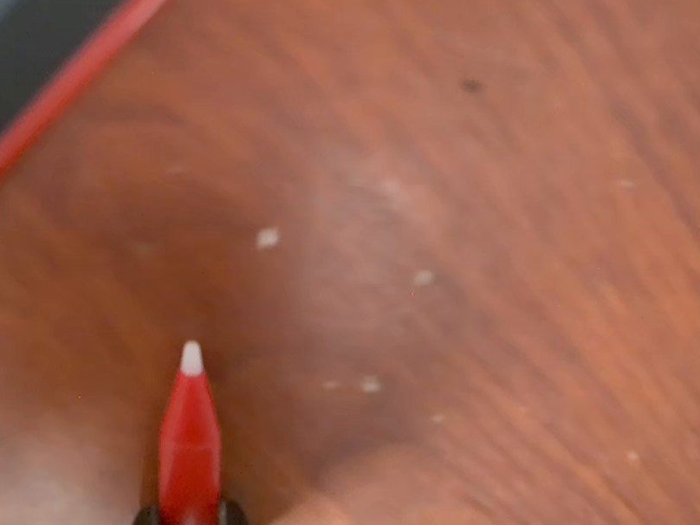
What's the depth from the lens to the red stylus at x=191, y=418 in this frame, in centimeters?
8.2
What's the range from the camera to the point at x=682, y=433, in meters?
0.113
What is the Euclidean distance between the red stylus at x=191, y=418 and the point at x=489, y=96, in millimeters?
57
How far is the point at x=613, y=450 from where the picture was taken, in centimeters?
11.0
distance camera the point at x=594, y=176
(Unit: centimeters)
9.1
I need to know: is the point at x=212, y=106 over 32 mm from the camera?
Yep.
